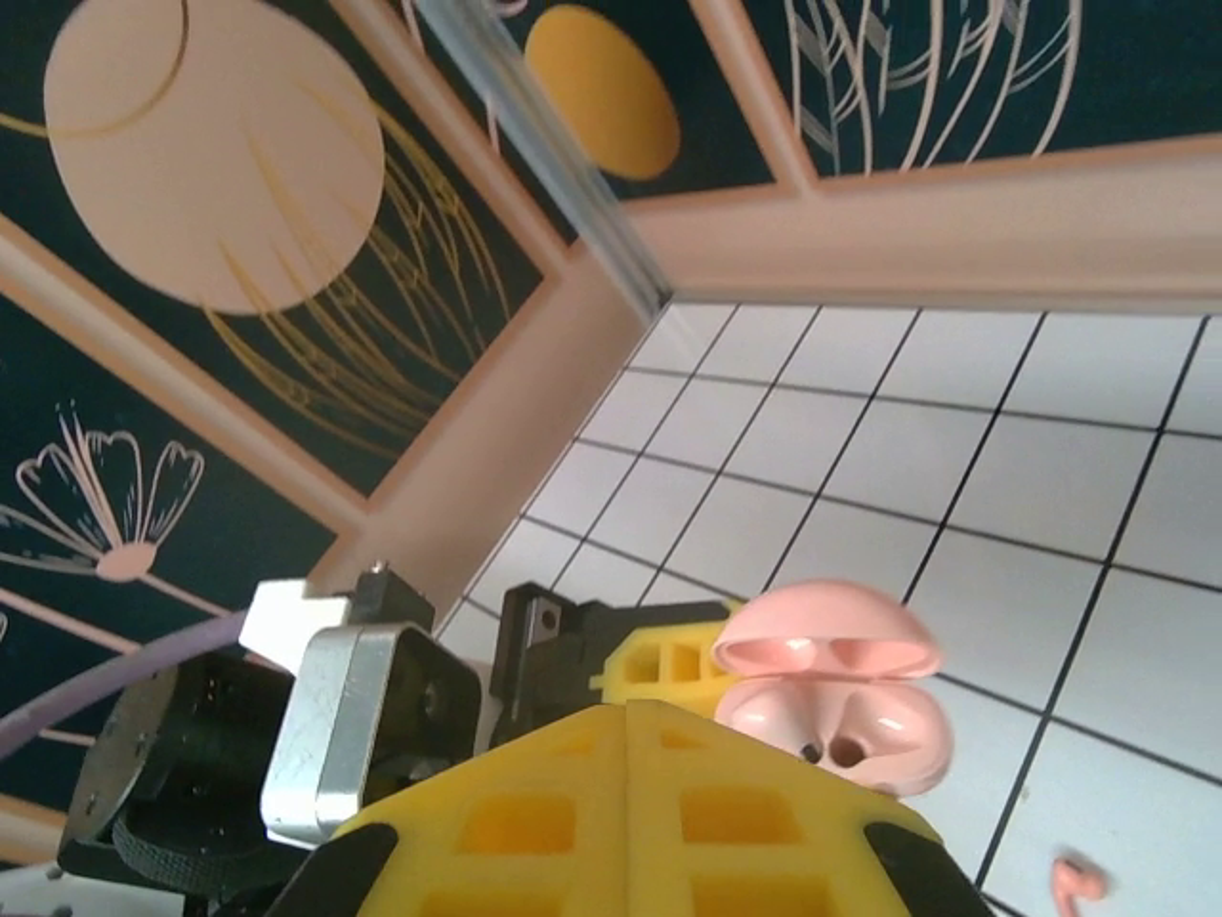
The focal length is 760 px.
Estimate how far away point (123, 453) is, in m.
0.599
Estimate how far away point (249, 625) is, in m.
0.180
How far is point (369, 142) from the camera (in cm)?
68.2
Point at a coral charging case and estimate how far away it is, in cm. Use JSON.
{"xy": [825, 654], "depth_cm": 16.1}
